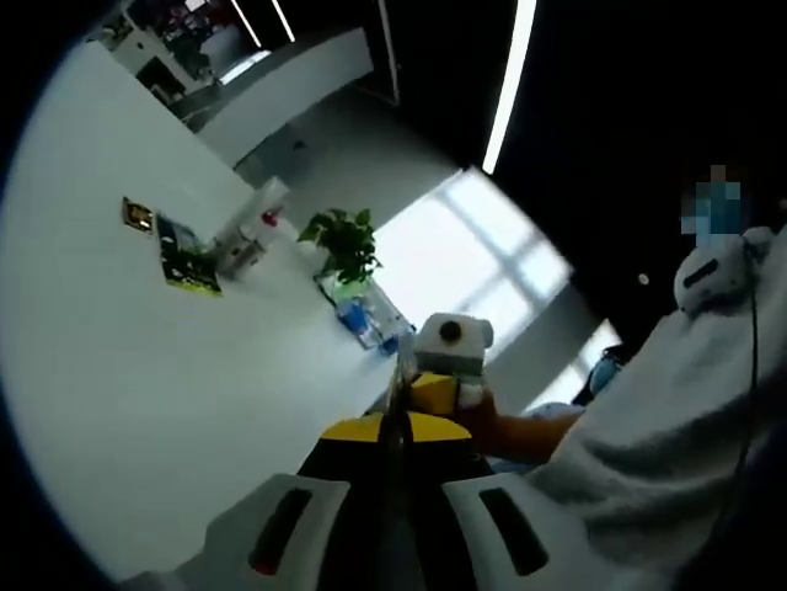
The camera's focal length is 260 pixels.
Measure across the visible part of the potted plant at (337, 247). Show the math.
True size ≈ 38.0 cm
Edges: (330, 210), (346, 285)
Size in pixels = sqrt((346 - 330)^2 + (285 - 210)^2) = 77 px
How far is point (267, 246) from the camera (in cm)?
42.7
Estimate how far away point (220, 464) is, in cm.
15.0
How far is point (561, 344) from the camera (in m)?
2.304
